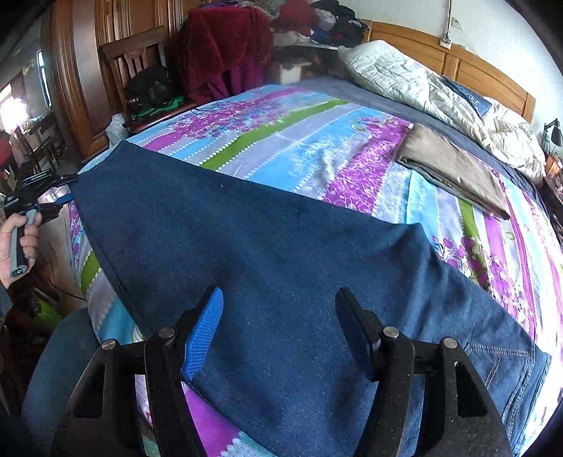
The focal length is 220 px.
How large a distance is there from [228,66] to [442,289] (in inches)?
40.57

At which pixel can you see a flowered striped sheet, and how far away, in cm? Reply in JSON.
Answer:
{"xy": [317, 141], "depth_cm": 38.6}

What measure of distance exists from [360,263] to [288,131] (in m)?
0.323

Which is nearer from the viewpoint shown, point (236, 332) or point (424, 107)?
point (236, 332)

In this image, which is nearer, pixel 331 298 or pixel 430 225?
pixel 331 298

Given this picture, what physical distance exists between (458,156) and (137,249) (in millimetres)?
663

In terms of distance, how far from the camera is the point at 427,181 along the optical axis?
1.076 feet

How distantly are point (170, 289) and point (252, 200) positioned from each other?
13.6 cm

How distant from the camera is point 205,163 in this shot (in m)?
0.318

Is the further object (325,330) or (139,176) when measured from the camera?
(139,176)

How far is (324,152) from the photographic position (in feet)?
1.171

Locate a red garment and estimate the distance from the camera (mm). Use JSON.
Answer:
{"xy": [225, 53], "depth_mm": 667}

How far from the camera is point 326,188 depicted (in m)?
0.285

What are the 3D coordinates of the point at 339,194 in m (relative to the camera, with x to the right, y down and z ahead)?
(0.078, -0.049, 0.277)

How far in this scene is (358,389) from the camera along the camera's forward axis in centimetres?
12.2

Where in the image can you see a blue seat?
(60, 362)

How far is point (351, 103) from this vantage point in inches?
24.60

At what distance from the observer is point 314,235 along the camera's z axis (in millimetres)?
220

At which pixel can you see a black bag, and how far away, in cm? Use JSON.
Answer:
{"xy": [148, 91], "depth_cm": 73.5}

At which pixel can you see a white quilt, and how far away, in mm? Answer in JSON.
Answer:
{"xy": [422, 84], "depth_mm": 673}

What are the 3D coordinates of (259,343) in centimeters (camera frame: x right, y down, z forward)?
(-1.6, 8.5, 14.7)

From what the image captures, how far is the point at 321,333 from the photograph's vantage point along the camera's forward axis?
0.154m
